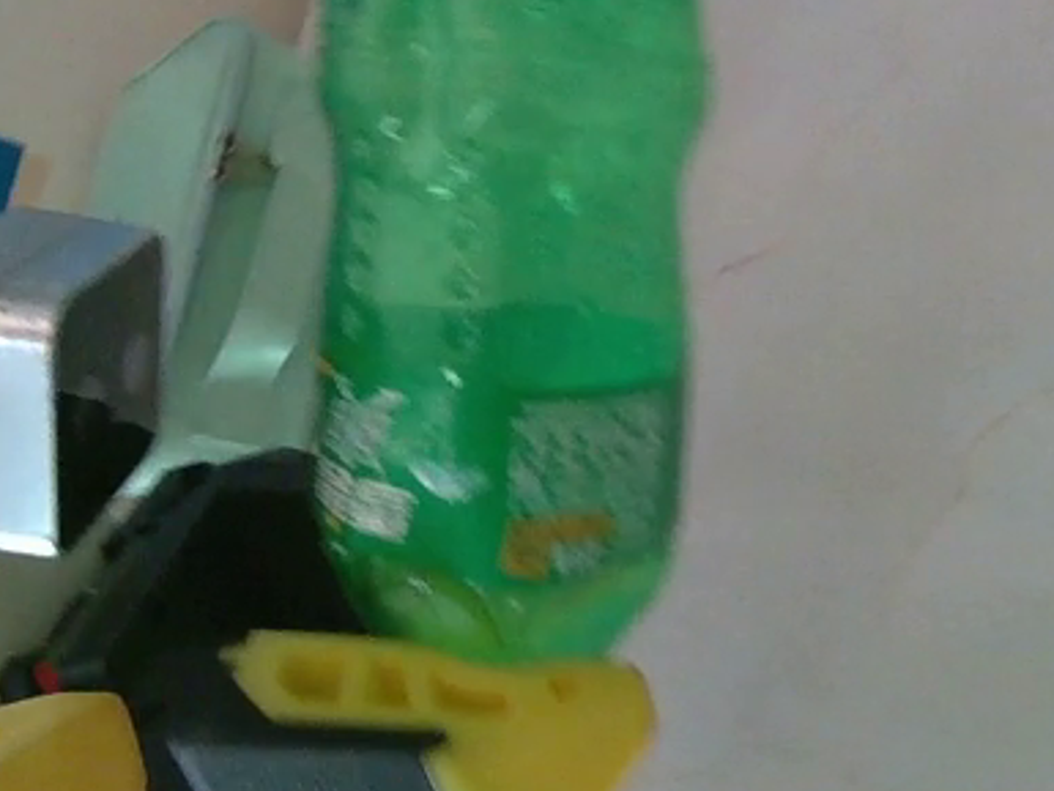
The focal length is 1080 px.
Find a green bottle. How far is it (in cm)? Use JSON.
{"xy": [510, 72], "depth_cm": 14.5}
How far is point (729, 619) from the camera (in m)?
0.323
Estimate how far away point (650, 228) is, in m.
0.159
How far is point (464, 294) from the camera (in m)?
0.150
